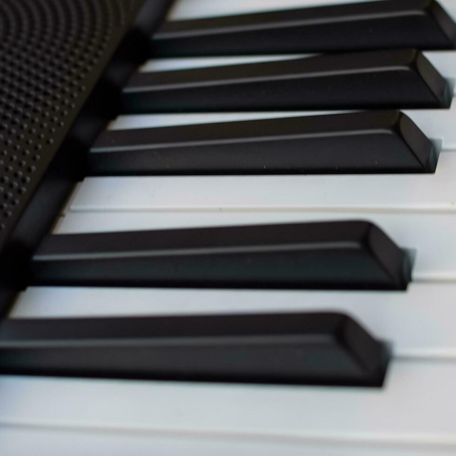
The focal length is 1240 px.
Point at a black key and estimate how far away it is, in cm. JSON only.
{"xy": [227, 257], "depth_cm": 26.7}
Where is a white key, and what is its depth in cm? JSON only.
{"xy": [403, 316], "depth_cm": 25.7}
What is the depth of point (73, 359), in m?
0.264
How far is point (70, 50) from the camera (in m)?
0.326
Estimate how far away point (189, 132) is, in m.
0.301
